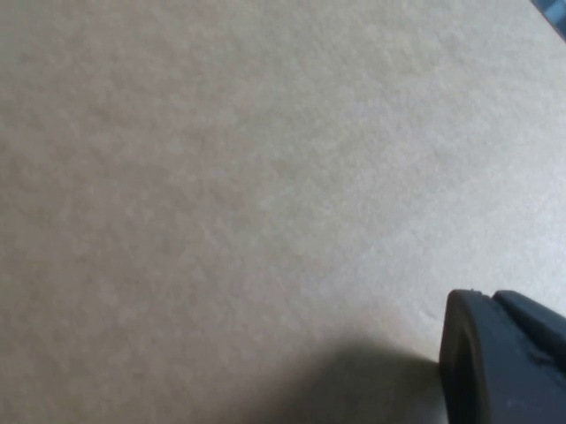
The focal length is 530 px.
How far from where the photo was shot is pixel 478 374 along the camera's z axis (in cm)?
8.2

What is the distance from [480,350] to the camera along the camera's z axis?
8.8 cm

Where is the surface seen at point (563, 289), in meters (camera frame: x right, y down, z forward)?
(0.093, 0.023, 0.176)

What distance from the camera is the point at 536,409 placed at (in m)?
0.07

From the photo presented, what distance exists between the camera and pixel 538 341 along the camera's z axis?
9.2 cm

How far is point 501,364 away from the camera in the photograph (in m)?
0.08

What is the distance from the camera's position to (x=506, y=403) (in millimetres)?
72

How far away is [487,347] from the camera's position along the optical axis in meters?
0.09

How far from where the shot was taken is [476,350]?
8.9cm

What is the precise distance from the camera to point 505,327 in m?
0.10
